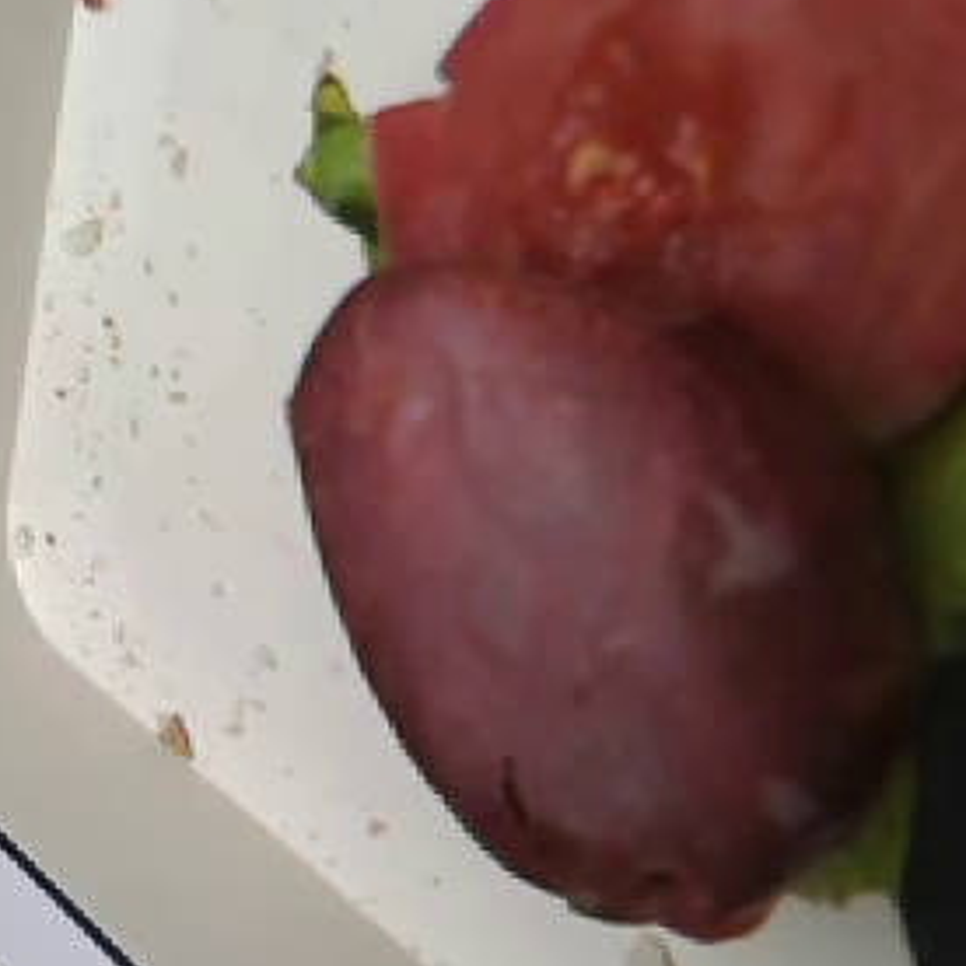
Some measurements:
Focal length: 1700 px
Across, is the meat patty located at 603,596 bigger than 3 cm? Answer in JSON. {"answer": true}
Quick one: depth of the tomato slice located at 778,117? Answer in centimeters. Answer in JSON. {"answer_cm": 13.0}
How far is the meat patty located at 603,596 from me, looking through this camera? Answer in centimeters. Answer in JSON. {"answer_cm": 13.0}
